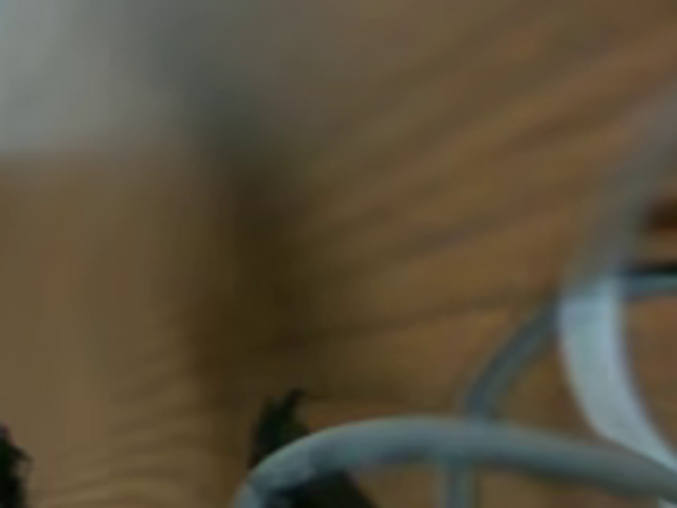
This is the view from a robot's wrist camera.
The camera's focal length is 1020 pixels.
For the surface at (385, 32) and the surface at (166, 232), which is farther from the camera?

The surface at (166, 232)

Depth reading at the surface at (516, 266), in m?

0.199 metres

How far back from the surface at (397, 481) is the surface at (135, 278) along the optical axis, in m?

0.158 metres

